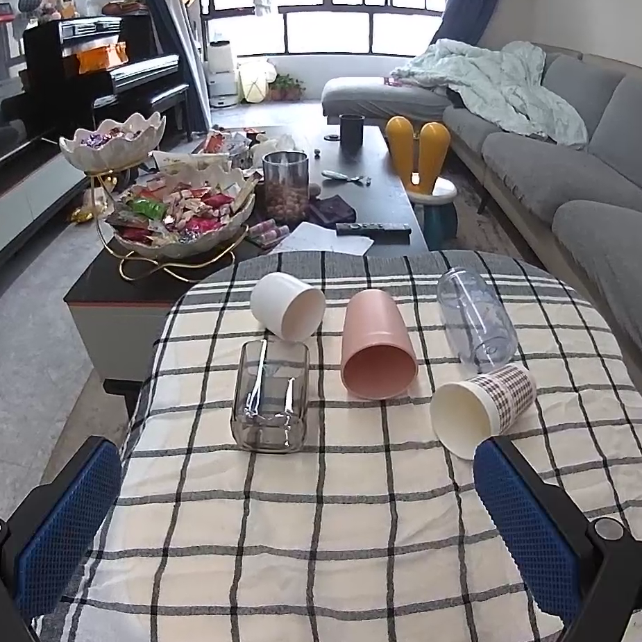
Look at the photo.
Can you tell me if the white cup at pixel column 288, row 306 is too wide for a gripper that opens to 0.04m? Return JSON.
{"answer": true}
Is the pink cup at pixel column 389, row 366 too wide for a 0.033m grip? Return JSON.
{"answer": true}
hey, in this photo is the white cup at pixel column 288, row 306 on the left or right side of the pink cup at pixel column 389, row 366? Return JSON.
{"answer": "left"}
